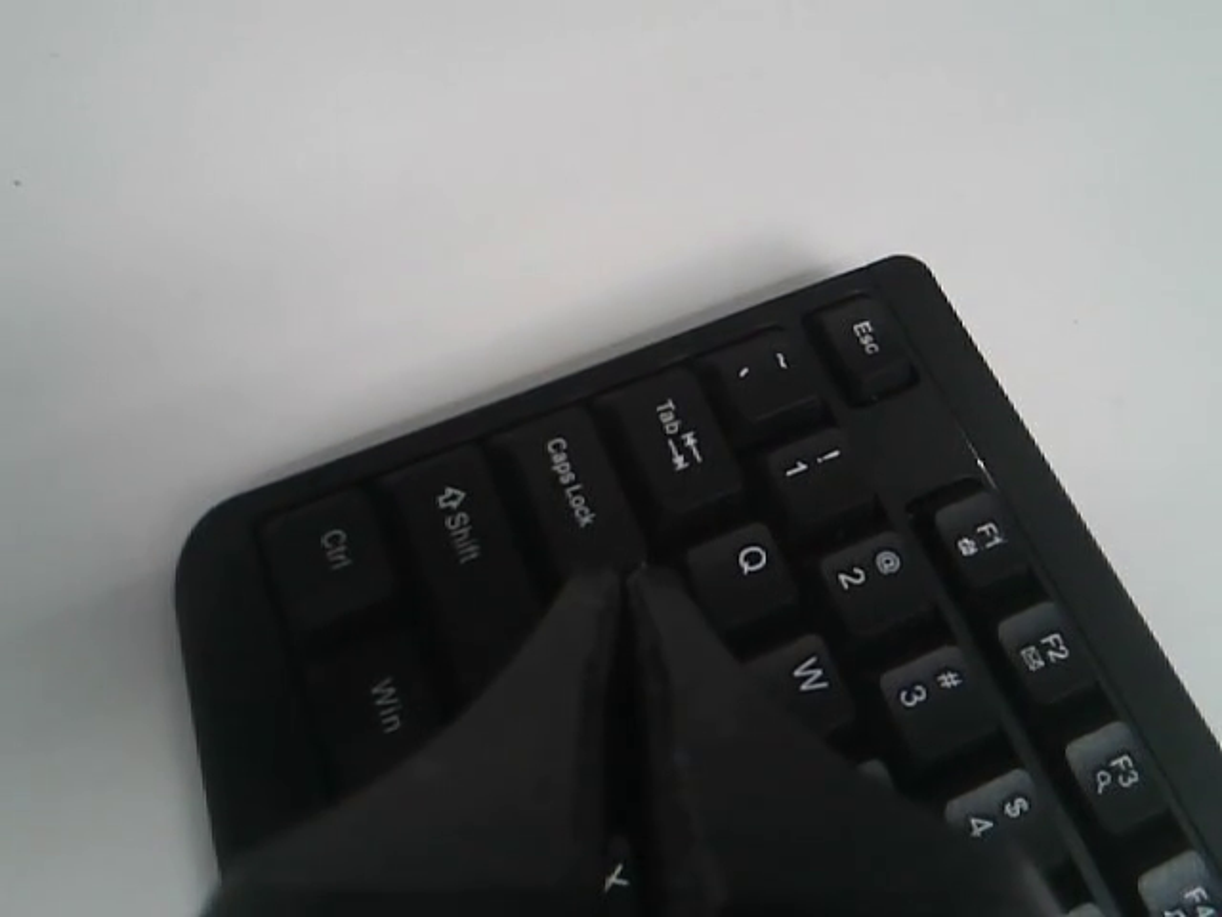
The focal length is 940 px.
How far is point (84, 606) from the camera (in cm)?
15.7
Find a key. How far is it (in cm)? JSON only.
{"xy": [325, 549], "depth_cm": 14.7}
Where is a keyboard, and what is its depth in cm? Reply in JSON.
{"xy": [821, 453], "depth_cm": 15.5}
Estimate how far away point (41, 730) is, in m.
0.150
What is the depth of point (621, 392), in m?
0.159
